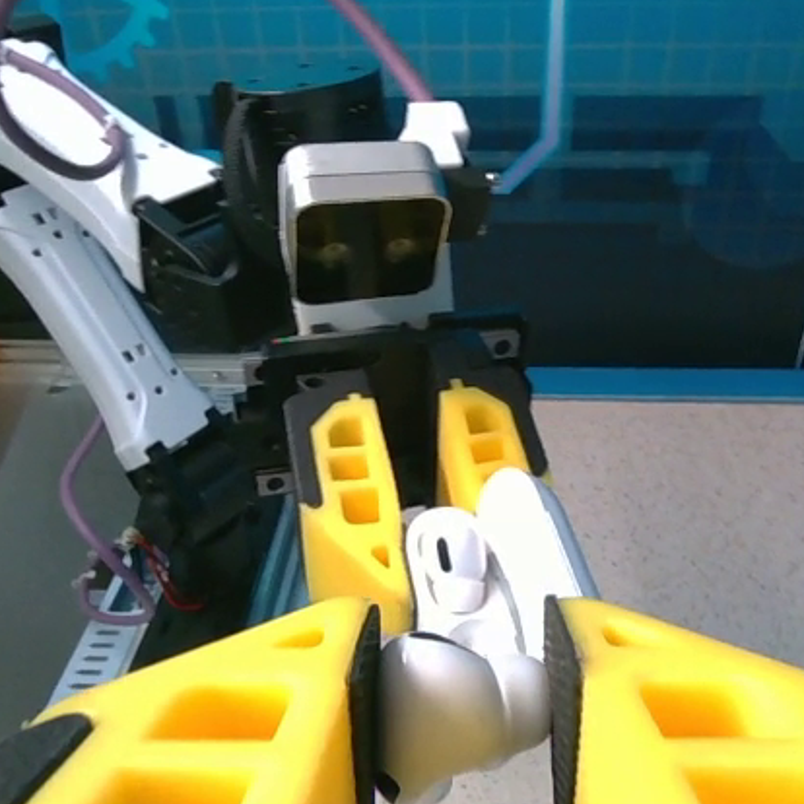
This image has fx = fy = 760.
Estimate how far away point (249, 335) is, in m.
0.345
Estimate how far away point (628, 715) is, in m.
0.063
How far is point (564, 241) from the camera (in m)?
0.785
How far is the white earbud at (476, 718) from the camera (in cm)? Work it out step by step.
True size ≈ 1.9 cm
Edges: (381, 718), (548, 718)
Size in the image = 548 - 381 = 167 px
Depth = focal length × true size / size in the image = 760 × 1.9 / 167 = 8.6 cm
